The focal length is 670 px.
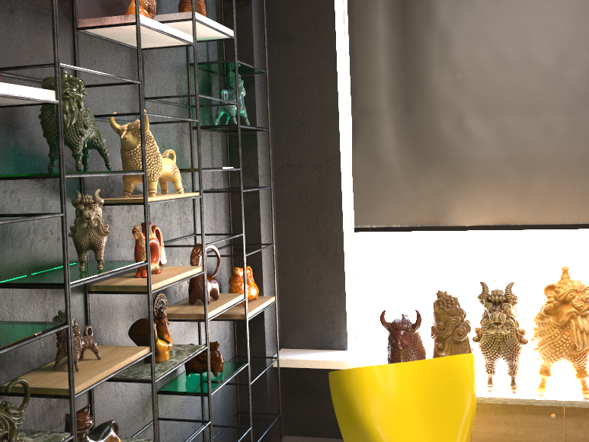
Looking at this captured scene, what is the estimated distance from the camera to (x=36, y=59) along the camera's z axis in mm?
2357

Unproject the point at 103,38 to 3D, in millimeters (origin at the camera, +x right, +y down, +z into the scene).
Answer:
(-778, -744, 2739)

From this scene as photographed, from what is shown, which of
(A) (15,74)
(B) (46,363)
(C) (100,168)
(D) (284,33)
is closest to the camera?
(A) (15,74)

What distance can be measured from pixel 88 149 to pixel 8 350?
0.82 m

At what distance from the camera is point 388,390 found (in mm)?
2827

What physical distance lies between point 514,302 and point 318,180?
1437mm

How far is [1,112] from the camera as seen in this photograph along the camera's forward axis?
2.19m

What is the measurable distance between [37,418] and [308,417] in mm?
2292

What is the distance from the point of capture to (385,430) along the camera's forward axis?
2.77 meters

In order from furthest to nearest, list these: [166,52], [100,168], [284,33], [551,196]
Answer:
[284,33] → [551,196] → [166,52] → [100,168]

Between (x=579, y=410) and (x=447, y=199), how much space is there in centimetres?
134

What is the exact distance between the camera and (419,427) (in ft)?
9.34

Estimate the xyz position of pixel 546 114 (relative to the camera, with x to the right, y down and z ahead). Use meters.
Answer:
(1.46, -0.61, 3.81)

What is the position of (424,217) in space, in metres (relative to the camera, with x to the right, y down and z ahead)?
(0.79, -0.02, 4.06)

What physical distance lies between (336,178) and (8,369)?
2.40 m

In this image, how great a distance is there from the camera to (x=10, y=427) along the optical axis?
6.13 ft

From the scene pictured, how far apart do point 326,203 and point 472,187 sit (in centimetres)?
90

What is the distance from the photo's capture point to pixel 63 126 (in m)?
2.18

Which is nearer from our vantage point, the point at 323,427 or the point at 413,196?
the point at 413,196

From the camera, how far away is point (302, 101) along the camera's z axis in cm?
420

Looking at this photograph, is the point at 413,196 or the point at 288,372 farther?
the point at 288,372

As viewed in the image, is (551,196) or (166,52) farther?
(551,196)

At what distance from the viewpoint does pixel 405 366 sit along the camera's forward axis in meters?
2.90
